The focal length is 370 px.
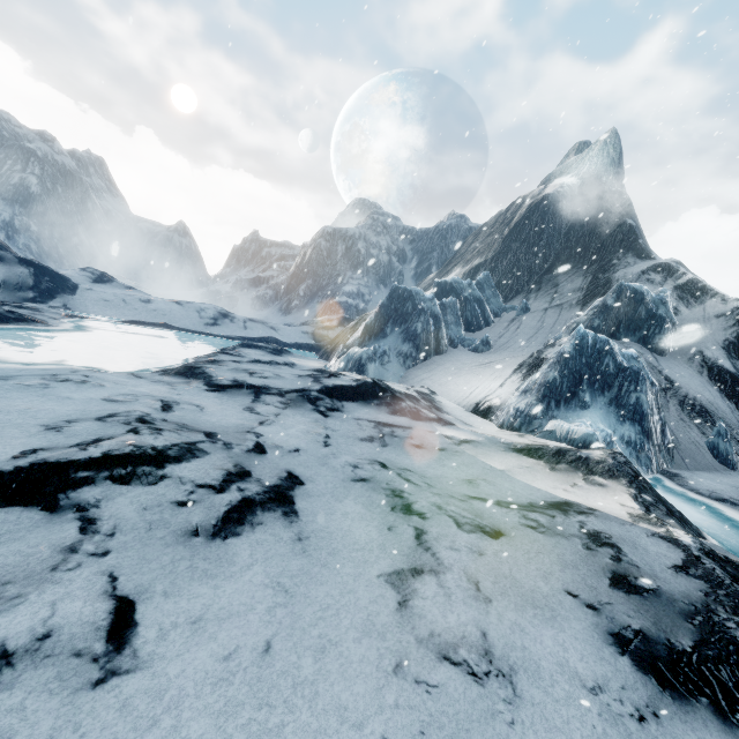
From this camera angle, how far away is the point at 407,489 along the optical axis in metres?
8.20

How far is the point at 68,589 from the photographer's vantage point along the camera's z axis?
3.87 metres

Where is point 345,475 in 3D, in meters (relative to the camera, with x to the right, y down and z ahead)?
(-0.55, 2.44, 8.52)

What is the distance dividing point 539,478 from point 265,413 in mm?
8464

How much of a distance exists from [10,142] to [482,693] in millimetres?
105256

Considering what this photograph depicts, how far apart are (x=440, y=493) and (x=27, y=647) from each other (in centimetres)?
684

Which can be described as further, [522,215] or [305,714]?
[522,215]

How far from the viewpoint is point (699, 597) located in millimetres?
5559

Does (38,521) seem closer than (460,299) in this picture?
Yes

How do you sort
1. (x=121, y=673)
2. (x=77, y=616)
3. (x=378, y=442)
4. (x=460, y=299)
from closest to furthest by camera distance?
(x=121, y=673) → (x=77, y=616) → (x=378, y=442) → (x=460, y=299)

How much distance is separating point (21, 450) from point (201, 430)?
331 centimetres

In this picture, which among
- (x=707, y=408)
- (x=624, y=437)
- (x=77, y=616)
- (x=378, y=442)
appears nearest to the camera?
(x=77, y=616)

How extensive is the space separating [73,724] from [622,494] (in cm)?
1142

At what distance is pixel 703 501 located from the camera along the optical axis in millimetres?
13398

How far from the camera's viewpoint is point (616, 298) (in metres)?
25.2

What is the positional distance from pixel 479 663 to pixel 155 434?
6779mm

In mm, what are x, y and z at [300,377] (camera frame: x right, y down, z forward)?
(-3112, 340, 16734)

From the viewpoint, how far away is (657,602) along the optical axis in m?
5.48

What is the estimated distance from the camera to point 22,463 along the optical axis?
563cm

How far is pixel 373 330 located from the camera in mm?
28875

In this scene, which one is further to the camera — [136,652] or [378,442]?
[378,442]

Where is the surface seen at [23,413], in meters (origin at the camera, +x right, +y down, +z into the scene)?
(-7.48, 0.96, 8.00)

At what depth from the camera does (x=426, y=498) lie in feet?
25.8
